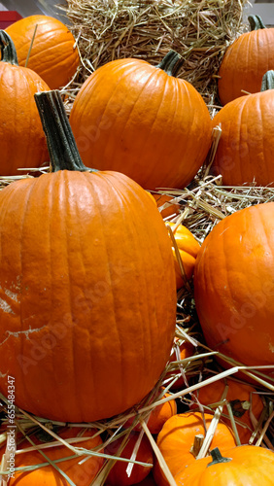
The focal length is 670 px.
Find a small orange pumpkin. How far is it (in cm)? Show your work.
Position in the image: (46, 49)
Edge pixels: (20, 19), (71, 77)
Span in pixels = sqrt((71 - 20)^2 + (77 - 19)^2) = 77 px
True span: about 18.6 cm
Depth = focal length * true span / span in pixels = 670 * 18.6 / 77 = 161.8 cm
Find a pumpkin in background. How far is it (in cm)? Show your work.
Position in the image: (142, 122)
Edge pixels: (81, 88), (205, 156)
Span in pixels = sqrt((205 - 81)^2 + (156 - 88)^2) = 141 px
True span: about 26.1 cm
Depth = focal length * true span / span in pixels = 670 * 26.1 / 141 = 124.0 cm
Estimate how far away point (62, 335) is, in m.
0.87
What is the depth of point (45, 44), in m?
1.60
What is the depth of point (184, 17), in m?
1.64
